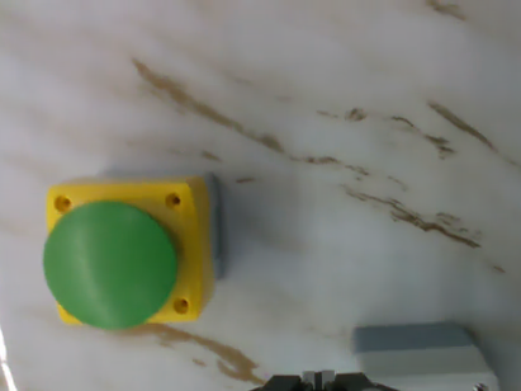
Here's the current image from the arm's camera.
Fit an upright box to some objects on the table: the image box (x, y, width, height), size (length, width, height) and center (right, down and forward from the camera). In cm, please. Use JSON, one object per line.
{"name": "dark grey plastic part", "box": [352, 322, 121, 31], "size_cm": [6.7, 0.5, 3.6], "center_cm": [8.9, 8.3, 33.2]}

